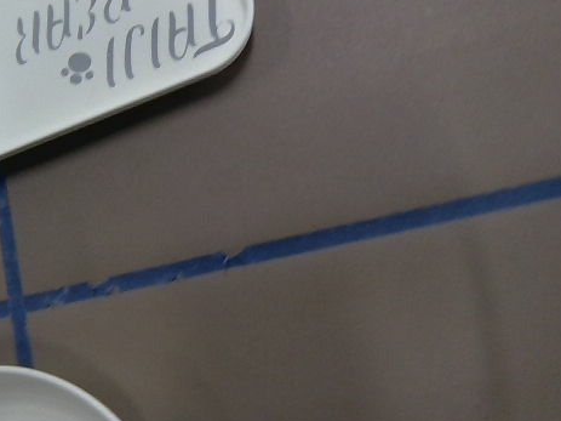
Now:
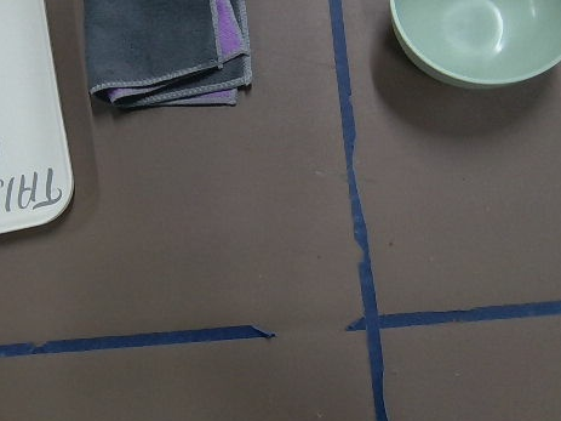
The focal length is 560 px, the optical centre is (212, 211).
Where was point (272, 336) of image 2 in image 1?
out of view
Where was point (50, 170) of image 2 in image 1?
out of view
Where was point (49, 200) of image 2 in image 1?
[216, 40]
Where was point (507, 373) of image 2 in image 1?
out of view
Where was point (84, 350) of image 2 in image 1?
[307, 251]
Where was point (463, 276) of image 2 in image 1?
out of view
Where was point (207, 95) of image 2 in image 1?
out of view
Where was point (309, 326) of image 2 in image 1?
out of view
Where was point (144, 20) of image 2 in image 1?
out of view
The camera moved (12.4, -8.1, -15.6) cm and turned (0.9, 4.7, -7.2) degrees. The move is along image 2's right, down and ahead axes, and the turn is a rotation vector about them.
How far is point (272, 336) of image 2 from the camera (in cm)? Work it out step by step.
Match in image 1: out of view, so can't triangulate
Depth by eye ≈ 42.7 cm
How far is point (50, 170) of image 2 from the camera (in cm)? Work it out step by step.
Match in image 1: out of view, so can't triangulate
Depth by eye ≈ 47.1 cm
